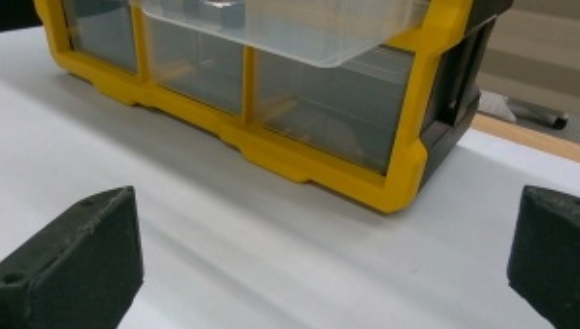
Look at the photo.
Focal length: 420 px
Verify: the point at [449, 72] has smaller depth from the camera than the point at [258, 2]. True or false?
false

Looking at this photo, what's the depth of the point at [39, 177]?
approx. 28.4 cm

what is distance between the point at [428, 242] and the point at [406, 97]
approx. 8.9 cm

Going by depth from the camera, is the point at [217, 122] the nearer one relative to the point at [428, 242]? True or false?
false

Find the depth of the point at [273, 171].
approx. 30.5 cm

